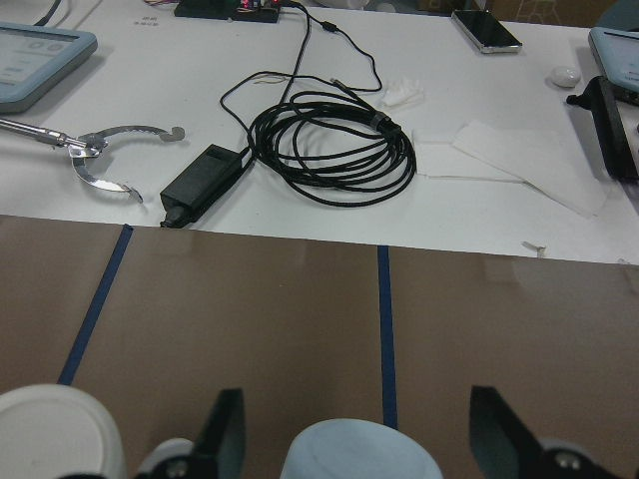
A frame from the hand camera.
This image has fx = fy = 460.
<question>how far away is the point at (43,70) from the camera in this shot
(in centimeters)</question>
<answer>67.6</answer>
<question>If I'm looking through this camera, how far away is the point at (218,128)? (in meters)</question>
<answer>0.664</answer>
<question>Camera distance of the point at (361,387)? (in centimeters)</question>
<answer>34.4</answer>
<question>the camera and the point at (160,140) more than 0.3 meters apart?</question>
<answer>yes</answer>
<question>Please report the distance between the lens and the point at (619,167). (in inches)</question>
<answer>24.1</answer>
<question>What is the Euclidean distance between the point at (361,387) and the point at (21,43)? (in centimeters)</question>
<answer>76.8</answer>
